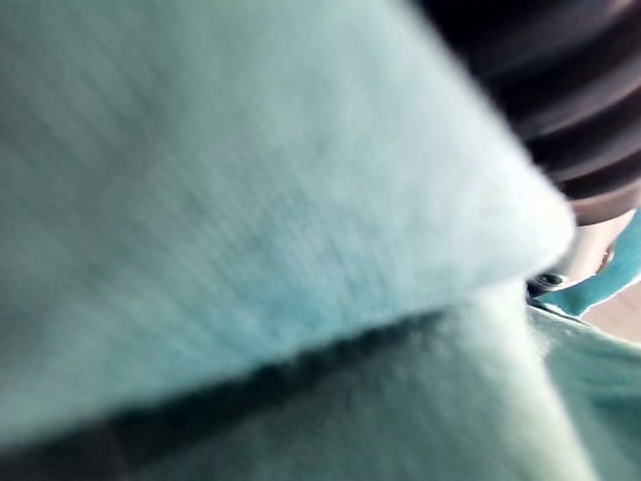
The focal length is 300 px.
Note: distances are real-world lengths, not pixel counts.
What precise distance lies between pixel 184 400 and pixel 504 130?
7.3 centimetres

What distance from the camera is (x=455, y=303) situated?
0.064 m

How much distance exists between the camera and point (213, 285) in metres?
0.047

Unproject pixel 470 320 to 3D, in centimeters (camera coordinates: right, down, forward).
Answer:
(2.9, 1.5, 6.4)

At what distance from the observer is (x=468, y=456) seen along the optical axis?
0.160ft

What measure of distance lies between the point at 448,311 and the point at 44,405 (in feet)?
0.225

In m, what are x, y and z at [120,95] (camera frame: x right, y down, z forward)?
(-0.027, -0.020, 0.039)

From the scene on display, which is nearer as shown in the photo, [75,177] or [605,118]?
[75,177]

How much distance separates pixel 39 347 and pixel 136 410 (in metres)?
0.016

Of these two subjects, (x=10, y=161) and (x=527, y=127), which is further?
(x=527, y=127)

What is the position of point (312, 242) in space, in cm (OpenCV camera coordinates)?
(-0.3, -0.1, 4.9)

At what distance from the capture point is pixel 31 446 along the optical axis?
4.1 centimetres

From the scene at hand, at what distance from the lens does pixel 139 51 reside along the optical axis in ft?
0.123

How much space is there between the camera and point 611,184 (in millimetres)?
78

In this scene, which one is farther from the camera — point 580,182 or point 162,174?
point 580,182

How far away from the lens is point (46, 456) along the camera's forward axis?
0.042 metres

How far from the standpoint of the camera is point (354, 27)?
0.138 feet

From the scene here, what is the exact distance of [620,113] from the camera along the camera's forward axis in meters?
0.061

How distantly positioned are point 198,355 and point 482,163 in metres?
0.058

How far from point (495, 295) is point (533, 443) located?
0.089 feet
